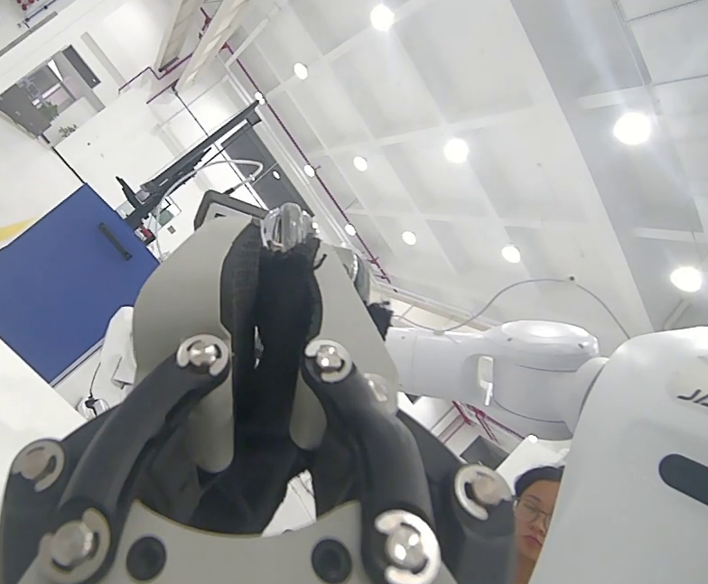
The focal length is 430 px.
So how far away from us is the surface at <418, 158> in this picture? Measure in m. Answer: It's roughly 4.990 m from the lens.
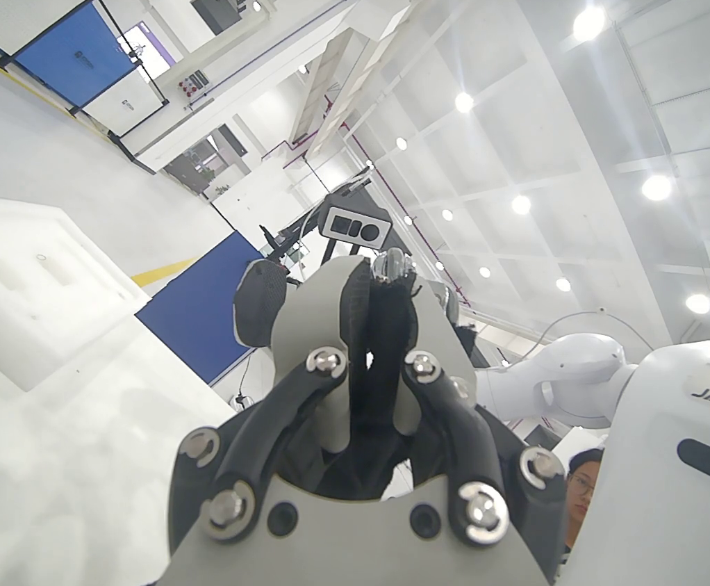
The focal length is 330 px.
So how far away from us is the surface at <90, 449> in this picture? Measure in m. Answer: It's roughly 0.305 m from the lens.
